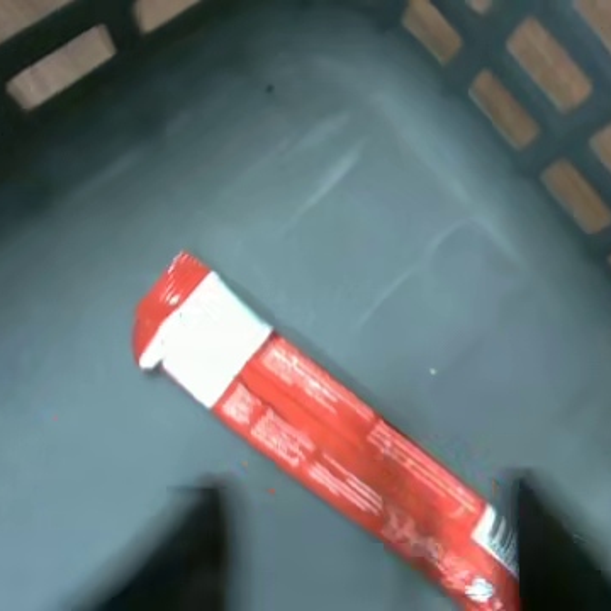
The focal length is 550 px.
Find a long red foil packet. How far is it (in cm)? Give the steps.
Location: (316, 433)
Edge pixels: (304, 484), (369, 406)
Size in the image = √((369 − 304)² + (484 − 406)²) = 102 px
Physical size ≈ 2.9 cm
Distance from the camera = focal length × physical size / size in the image = 550 × 2.9 / 102 = 15.6 cm
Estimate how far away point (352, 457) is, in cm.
16.2
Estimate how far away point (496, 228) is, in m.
0.184
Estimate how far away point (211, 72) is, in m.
0.165
